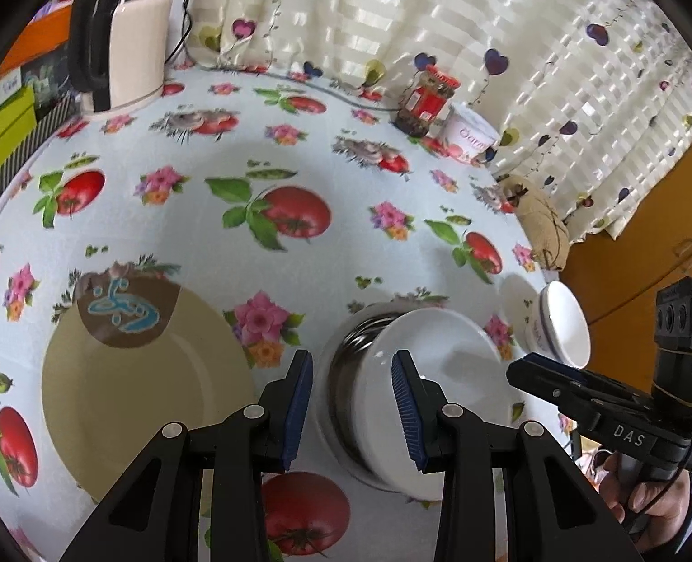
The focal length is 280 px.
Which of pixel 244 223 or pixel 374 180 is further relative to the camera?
pixel 374 180

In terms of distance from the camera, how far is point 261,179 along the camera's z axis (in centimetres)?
26.3

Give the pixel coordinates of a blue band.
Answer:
(546, 320)

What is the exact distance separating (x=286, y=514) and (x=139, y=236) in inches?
9.45

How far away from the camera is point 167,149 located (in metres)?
0.240

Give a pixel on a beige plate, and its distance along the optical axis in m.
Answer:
(139, 391), 0.121 m

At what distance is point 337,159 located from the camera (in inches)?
12.72

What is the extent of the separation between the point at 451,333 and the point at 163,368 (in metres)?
0.180

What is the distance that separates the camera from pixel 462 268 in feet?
0.994

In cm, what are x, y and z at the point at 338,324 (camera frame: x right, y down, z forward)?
(-0.6, 3.3, 21.5)

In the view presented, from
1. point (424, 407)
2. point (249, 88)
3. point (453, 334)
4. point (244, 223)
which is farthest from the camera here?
point (249, 88)

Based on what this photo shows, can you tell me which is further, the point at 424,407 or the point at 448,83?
the point at 448,83

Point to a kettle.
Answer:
(121, 44)

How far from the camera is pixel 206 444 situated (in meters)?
0.065

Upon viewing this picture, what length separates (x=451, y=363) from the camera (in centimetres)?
17.0

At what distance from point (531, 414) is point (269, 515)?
0.283m

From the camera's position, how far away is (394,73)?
43.3 cm

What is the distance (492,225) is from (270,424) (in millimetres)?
422

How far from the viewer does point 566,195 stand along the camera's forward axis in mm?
704

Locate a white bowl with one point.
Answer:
[447, 382]

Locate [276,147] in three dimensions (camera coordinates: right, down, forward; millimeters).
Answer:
(-82, -157, 296)

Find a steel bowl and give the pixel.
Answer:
[352,369]

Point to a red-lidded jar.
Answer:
(426, 100)
